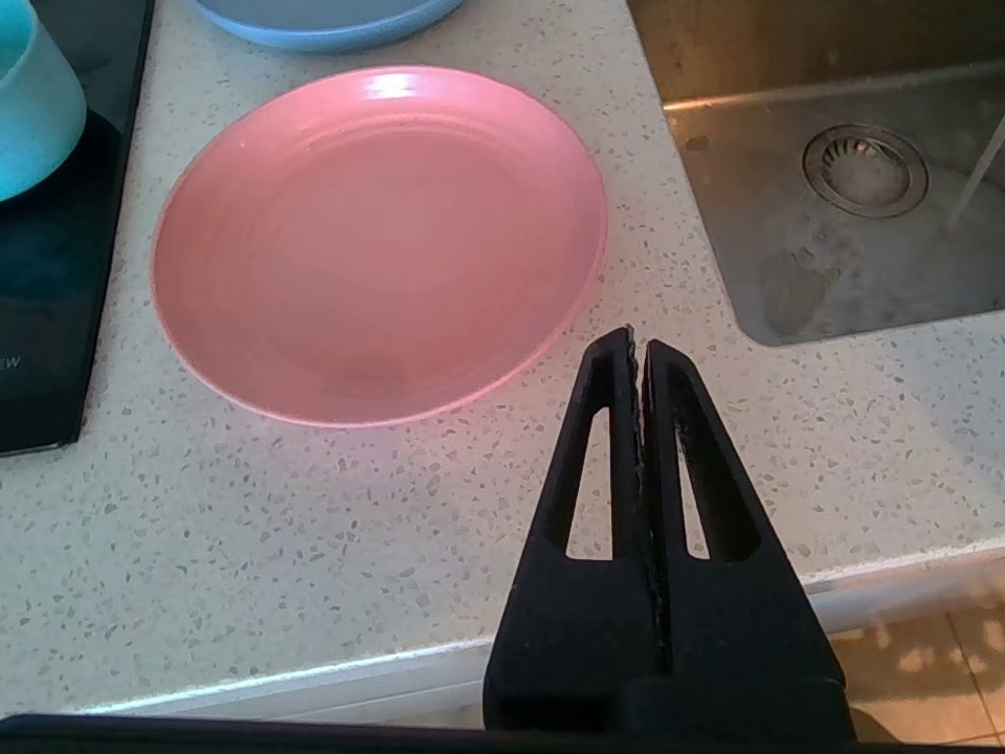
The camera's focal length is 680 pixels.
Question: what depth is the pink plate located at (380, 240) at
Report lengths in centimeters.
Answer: 34.4

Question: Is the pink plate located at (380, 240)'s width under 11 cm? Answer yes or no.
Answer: No

